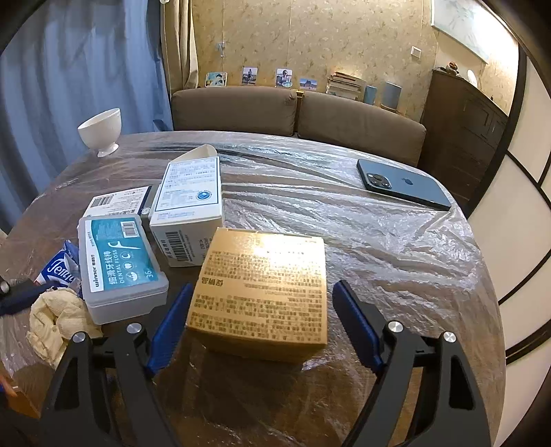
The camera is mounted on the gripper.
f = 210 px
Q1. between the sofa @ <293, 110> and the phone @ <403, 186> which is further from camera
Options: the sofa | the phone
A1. the sofa

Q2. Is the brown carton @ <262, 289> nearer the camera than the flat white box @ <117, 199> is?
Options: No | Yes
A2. Yes

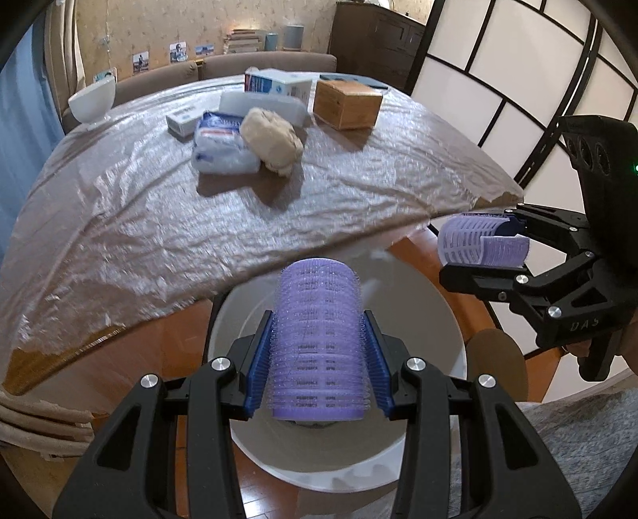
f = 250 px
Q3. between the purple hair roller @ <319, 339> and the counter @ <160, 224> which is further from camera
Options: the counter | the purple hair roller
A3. the counter

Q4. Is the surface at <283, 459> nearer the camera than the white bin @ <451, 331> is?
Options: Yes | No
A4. Yes

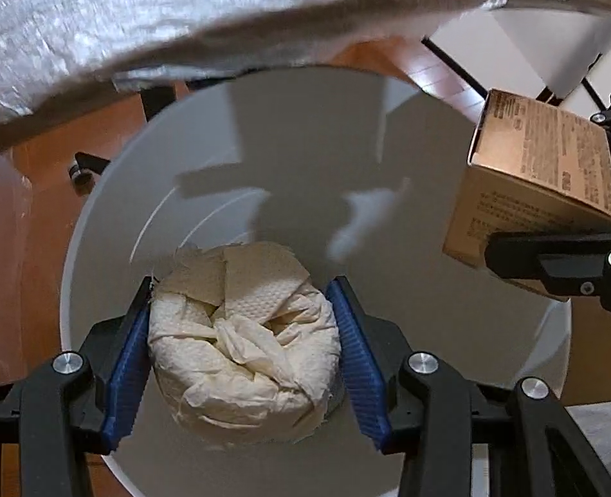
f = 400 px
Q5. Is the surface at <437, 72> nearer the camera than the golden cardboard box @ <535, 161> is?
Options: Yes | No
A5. No

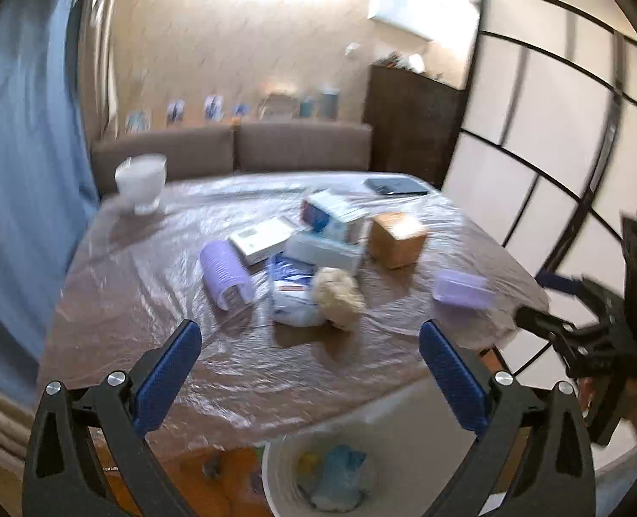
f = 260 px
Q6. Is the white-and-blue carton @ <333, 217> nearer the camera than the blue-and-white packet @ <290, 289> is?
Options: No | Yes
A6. No

